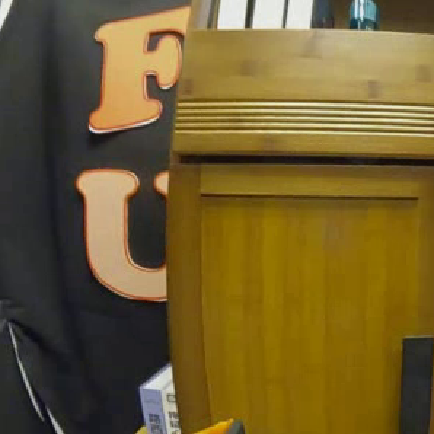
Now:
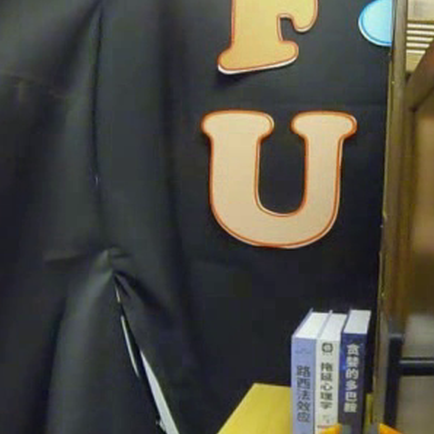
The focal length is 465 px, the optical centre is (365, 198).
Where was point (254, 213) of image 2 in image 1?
[125, 267]
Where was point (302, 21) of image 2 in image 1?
[166, 78]
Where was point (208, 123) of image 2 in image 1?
[81, 181]
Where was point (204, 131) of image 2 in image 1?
[78, 189]
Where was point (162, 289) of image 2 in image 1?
[56, 336]
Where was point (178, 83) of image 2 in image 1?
[58, 140]
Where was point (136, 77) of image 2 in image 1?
[19, 134]
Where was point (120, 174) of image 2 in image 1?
[8, 226]
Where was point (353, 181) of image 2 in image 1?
hidden
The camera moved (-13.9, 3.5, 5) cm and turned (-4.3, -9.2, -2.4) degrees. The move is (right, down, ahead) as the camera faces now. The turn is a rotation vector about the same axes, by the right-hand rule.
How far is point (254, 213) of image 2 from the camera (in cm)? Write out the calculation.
In image 1: (125, 267)
Lens distortion: too large to triangulate
Depth by eye ≈ 93.3 cm
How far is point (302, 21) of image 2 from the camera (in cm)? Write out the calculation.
In image 1: (166, 78)
Lens distortion: too large to triangulate
Depth by eye ≈ 90.8 cm
